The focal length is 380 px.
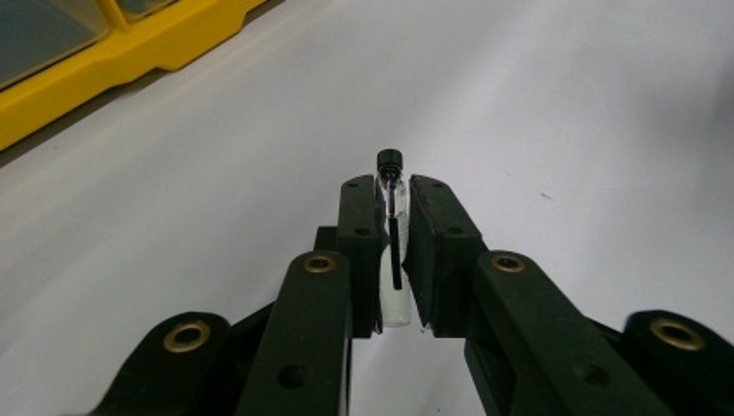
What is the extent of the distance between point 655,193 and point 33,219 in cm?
27.0

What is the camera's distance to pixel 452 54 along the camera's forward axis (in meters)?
0.222

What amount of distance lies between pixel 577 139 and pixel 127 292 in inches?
8.30

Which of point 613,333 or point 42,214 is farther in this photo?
point 42,214

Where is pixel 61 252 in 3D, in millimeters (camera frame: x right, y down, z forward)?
(-120, 17, 146)

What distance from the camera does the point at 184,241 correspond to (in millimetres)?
150

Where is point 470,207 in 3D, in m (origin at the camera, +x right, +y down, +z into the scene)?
(0.045, 0.000, 0.163)

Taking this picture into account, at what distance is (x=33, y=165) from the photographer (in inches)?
6.61

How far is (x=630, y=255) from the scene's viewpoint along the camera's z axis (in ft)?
0.501

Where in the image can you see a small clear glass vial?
(395, 286)

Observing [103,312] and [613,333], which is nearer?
[613,333]

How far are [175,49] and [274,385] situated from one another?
0.204m

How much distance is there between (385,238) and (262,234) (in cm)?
7.6

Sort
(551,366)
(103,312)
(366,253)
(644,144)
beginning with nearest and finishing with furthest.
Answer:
(551,366), (366,253), (103,312), (644,144)

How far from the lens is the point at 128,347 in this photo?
12.8 cm

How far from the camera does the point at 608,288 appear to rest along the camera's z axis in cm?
14.5

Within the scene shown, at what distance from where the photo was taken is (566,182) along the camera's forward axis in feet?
0.566

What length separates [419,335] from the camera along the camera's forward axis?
13.3 cm
